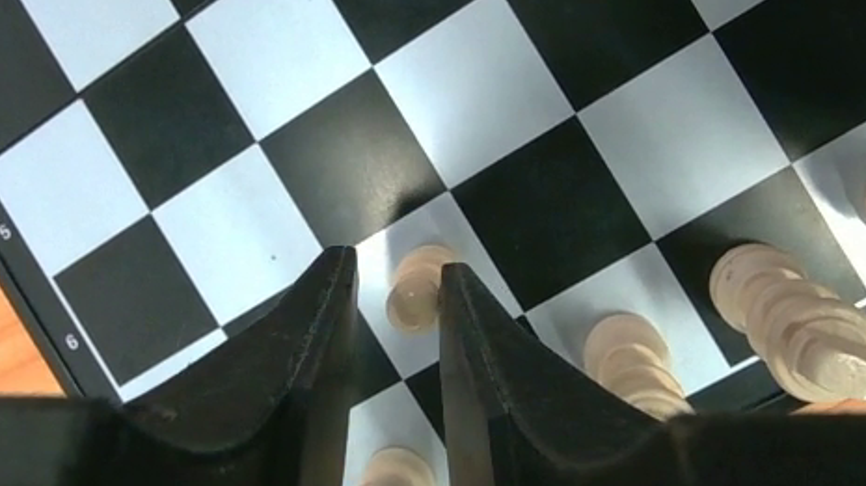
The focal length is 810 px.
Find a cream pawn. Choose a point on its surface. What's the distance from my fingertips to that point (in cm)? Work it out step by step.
Where the fingertips would meet: pixel (394, 276), depth ~ 14.9 cm
Cream pawn: pixel (419, 291), depth ~ 17.1 cm
Ahead = object depth - fingertip depth = 17.1 - 14.9 = 2.2 cm
Right of the fingertips ~ 0.5 cm
Down from the fingertips ~ 0.6 cm
Straight-line distance = sqrt(ahead**2 + right**2 + down**2) = sqrt(2.2**2 + 0.5**2 + 0.6**2) = 2.3 cm
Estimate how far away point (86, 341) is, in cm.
19.5
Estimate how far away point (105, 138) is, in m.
0.188
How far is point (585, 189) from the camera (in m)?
0.170
